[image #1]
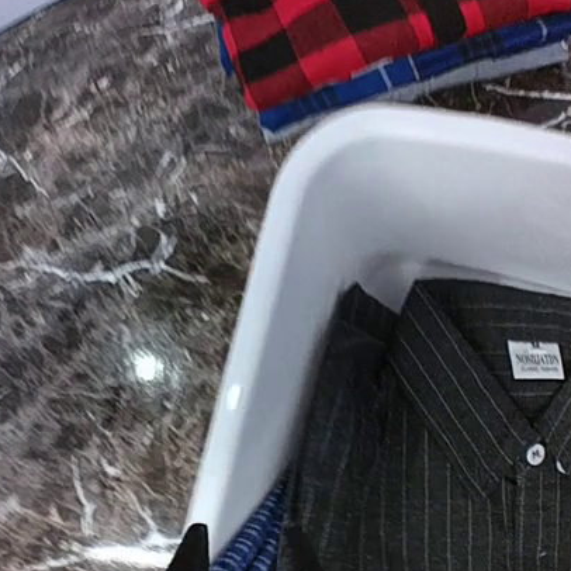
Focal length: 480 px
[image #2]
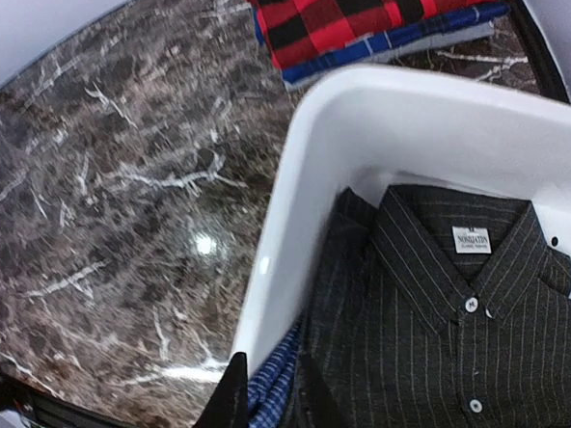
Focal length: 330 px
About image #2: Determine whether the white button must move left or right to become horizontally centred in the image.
left
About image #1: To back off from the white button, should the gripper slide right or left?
left
